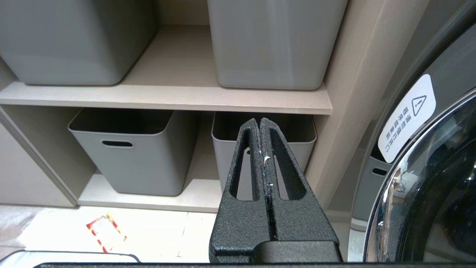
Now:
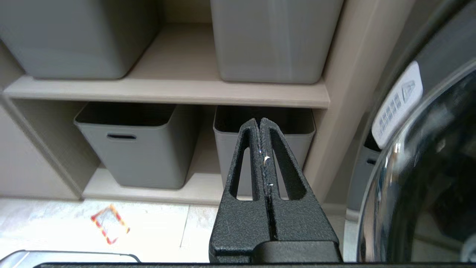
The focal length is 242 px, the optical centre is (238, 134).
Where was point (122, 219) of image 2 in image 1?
[118, 227]
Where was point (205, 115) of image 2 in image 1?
[202, 123]
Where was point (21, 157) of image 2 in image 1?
[13, 164]
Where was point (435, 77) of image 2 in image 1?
[450, 95]
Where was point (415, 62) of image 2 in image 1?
[427, 75]
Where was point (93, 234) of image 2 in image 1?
[89, 242]
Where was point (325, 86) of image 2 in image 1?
[327, 92]
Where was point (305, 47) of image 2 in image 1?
[306, 53]
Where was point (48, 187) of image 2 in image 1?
[43, 194]
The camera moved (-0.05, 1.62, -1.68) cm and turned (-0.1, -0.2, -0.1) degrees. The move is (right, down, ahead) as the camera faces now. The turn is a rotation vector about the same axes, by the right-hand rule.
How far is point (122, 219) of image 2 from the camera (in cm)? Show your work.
Same point in image 1: (118, 227)
Lens distortion: small
Without the rotation = (118, 227) rotated by (0.1, 0.2, 0.1) degrees = (119, 226)
Shift in y = 226 − 219 = 7 px, too small to triangulate
Depth ≈ 76.0 cm
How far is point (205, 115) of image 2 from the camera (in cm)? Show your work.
Same point in image 1: (202, 123)
Lens distortion: small
Without the rotation = (202, 123) rotated by (0.1, 0.2, 0.1) degrees = (203, 123)
Shift in y = 123 − 115 = 8 px, too small to triangulate
Depth ≈ 99.2 cm
